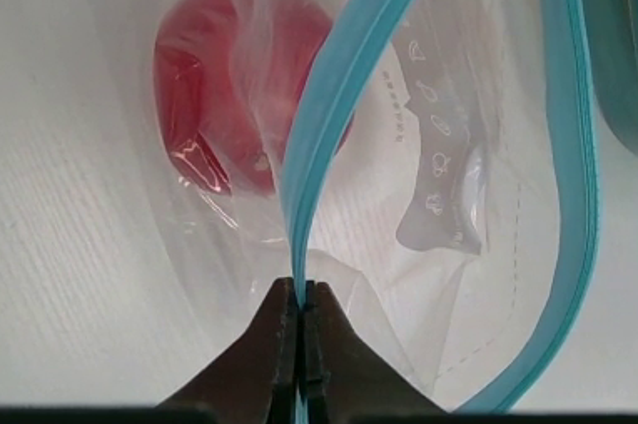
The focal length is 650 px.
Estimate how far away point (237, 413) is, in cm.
7.6
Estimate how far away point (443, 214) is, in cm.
30.7
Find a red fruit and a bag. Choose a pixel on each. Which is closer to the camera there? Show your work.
Red fruit: pixel (239, 40), depth ≈ 24.9 cm
Bag: pixel (410, 171), depth ≈ 30.1 cm
Comparison: 24.9 < 30.1
Closer to the camera: red fruit
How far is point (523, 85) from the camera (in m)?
0.302
